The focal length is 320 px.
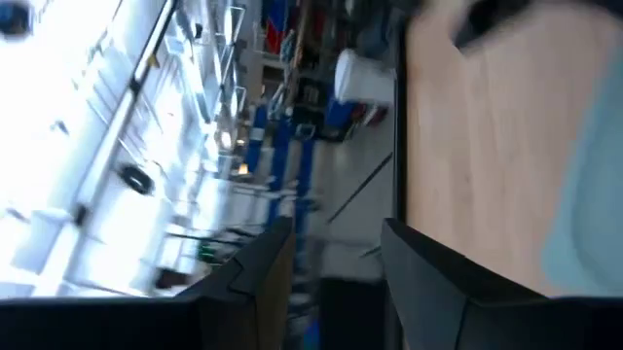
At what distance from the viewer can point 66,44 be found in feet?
8.16

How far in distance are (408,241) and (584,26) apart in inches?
12.00

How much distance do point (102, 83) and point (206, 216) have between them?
5.926 feet

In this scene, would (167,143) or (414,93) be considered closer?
(414,93)

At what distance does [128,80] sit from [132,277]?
2.02 meters

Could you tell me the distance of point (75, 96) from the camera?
2587mm

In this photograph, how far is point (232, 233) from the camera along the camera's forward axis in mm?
3802

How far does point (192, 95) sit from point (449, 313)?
431.6cm

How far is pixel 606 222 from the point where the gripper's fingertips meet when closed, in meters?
0.22

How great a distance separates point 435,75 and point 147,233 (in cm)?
361.1

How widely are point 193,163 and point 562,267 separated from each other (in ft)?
13.73

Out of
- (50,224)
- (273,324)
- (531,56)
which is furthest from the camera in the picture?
(50,224)

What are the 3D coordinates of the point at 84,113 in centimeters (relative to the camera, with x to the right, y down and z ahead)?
(-196.6, -55.5, 266.8)

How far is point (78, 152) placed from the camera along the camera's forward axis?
104.37 inches

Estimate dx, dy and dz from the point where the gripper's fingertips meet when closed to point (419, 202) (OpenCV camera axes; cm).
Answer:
(15.5, 2.0, 38.6)

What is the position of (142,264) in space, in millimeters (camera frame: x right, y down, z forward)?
(-1857, 943, 3392)

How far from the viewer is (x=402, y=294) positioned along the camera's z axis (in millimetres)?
92

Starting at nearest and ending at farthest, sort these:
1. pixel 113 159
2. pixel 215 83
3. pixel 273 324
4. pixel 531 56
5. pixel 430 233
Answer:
pixel 273 324 < pixel 531 56 < pixel 430 233 < pixel 113 159 < pixel 215 83

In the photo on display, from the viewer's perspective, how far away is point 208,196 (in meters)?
3.96

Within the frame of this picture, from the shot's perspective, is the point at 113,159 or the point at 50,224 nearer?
the point at 50,224

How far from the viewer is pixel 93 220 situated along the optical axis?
9.316ft

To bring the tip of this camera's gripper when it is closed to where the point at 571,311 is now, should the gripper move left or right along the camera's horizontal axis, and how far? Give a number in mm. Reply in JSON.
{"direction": "right", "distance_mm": 22}

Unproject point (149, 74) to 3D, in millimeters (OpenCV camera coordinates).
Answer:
(-1759, -1110, 3345)

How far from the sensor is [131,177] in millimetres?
3263

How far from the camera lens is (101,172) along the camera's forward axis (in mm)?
2819

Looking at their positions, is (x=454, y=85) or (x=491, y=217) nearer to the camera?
(x=491, y=217)

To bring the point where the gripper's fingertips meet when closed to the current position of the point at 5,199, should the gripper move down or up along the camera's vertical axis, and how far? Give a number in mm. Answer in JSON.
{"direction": "down", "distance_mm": 134}
